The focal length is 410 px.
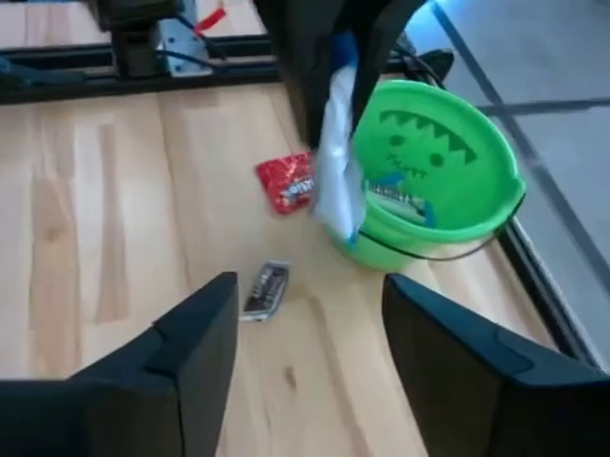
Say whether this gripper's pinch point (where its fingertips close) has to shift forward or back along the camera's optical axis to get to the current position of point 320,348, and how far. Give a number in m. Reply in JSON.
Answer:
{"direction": "forward", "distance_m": 0.279}

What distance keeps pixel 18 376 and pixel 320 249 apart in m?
0.295

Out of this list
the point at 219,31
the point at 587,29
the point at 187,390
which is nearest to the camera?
the point at 187,390

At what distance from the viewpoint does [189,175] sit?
0.455 metres

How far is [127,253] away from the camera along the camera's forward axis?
39.8cm

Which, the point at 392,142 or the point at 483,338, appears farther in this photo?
the point at 392,142

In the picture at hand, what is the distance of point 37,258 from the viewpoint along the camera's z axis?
0.378 meters

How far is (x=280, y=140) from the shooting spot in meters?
0.504

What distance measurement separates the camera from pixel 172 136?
47.7cm

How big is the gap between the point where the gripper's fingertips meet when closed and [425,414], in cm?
3.7

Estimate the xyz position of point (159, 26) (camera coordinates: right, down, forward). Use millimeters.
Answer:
(-167, -232, 462)

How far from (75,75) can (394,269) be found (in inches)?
16.83

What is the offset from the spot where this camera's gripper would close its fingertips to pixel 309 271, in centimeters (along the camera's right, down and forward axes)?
(-0.1, 2.5, 31.6)

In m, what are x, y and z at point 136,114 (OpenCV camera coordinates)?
(-0.201, -0.136, 0.483)

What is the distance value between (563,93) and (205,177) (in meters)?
2.214

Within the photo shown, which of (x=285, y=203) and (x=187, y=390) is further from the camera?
(x=285, y=203)

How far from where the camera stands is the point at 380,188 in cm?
43.5

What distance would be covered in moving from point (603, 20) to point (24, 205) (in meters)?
3.142

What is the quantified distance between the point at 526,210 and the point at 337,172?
1712mm

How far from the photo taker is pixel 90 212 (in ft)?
1.348

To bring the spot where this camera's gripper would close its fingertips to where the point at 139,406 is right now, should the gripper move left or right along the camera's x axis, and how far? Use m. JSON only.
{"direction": "left", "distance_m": 0.023}

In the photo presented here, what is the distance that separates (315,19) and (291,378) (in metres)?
0.310

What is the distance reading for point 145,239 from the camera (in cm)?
40.8

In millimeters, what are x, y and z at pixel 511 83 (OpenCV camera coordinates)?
(1002, -709, 2054)

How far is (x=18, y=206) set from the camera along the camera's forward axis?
399 mm

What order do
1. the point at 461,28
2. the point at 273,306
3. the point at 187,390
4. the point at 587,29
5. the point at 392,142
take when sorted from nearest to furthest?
the point at 187,390, the point at 273,306, the point at 392,142, the point at 461,28, the point at 587,29

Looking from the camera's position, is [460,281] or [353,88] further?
[460,281]
